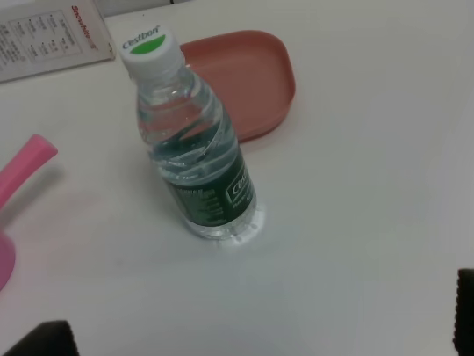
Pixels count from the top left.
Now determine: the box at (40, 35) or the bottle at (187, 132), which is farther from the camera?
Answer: box
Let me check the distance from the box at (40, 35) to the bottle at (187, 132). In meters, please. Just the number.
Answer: 0.282
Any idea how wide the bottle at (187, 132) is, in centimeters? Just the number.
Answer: 5.1
